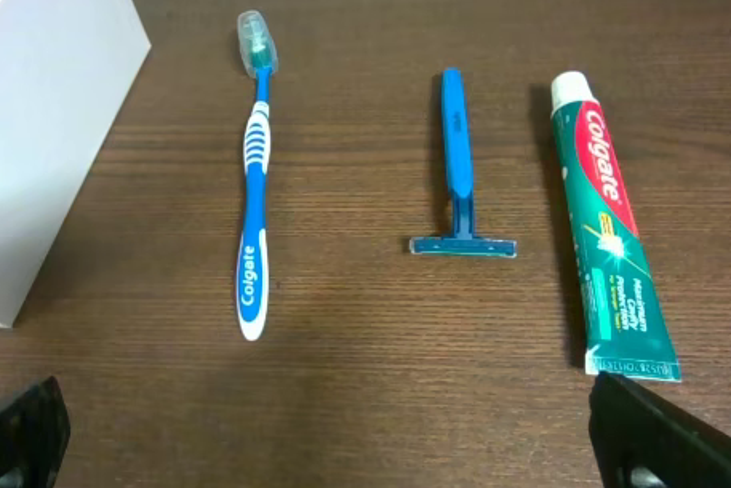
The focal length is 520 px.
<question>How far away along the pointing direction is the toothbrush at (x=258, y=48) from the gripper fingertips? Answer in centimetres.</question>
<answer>Estimated 22.7 cm.</answer>
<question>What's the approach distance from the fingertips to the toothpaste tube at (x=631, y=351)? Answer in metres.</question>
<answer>I'd say 0.078 m.</answer>
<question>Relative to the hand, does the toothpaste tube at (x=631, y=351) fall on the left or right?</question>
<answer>Hmm, right.</answer>
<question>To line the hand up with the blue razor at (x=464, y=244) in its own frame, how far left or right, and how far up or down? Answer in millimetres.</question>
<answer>The alignment correction needed for the blue razor at (x=464, y=244) in the tool frame is 61 mm to the right and 29 mm down.</answer>
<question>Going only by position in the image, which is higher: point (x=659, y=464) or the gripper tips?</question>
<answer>In the image, the gripper tips appear higher than point (x=659, y=464).</answer>
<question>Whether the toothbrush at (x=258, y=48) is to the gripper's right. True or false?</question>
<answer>False.</answer>
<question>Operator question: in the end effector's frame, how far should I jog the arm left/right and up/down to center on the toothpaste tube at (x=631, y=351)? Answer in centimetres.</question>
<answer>You'd move 11.3 cm to the right and 5.0 cm down.</answer>
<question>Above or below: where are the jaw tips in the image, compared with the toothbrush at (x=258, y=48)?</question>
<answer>In the image, the jaw tips are below the toothbrush at (x=258, y=48).</answer>
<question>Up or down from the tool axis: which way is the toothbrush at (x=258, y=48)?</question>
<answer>In the gripper's own frame, the vertical direction toward the toothbrush at (x=258, y=48) is up.</answer>
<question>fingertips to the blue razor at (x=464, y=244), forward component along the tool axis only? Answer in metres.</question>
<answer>Something like 0.121 m.</answer>
